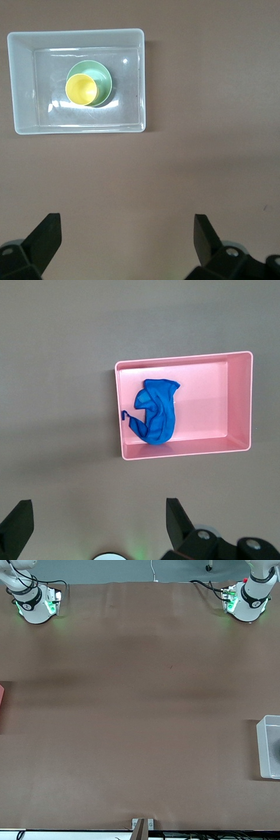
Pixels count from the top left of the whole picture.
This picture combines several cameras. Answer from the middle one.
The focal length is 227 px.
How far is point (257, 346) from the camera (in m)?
0.60
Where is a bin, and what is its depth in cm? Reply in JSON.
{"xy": [238, 402], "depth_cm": 58.1}
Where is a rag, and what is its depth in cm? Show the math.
Pixel: (157, 418)
Endpoints: (145, 441), (153, 379)
Size in pixels = √((153 - 145)² + (441 - 379)²) = 63 px
Physical size ≈ 17.0 cm
Distance from the camera = focal length × physical size / size in pixels = 227 × 17.0 / 63 = 61.3 cm
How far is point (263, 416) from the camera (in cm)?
63.7
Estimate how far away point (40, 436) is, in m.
0.66
